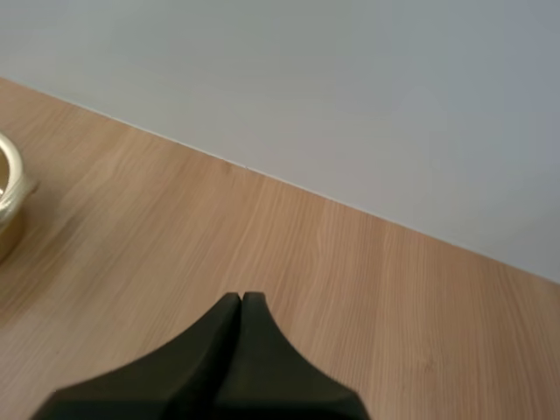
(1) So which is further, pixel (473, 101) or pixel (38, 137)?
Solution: pixel (38, 137)
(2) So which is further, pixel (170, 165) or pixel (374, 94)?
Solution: pixel (170, 165)
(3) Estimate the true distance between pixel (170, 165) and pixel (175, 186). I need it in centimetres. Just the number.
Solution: 3.4
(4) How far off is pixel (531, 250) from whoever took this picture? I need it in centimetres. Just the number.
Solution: 41.5
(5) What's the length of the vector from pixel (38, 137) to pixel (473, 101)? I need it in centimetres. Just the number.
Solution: 46.6
